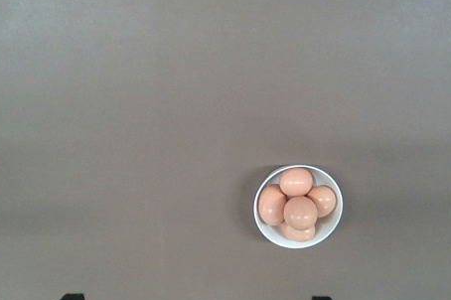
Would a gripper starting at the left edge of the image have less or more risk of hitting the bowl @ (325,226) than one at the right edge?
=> less
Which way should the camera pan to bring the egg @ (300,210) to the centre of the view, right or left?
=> right
